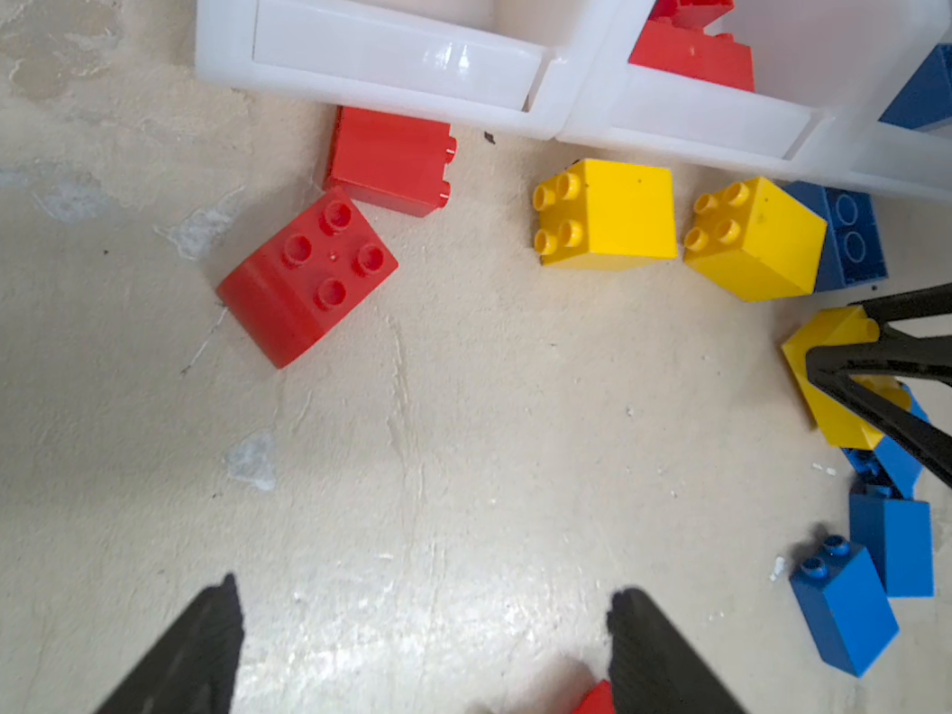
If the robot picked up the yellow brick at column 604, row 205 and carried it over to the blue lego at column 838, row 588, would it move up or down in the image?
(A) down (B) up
(A)
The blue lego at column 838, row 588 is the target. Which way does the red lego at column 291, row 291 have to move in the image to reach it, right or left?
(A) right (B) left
(A)
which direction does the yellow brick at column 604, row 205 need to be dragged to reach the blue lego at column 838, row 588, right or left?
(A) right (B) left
(A)
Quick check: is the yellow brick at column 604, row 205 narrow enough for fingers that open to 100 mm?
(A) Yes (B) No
(A)
